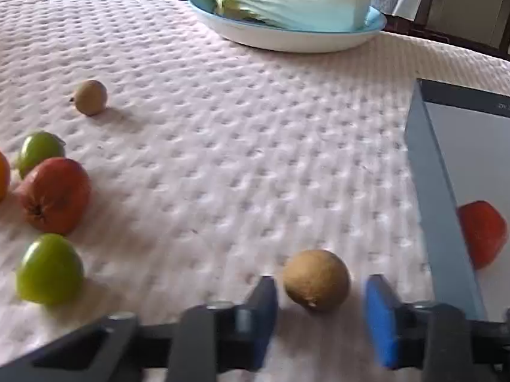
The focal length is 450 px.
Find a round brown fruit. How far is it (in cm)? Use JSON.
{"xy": [316, 280], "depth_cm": 16.1}
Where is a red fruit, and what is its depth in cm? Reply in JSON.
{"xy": [54, 191], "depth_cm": 16.8}
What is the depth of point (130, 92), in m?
0.295
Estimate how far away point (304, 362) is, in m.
0.152
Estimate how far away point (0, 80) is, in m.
0.288
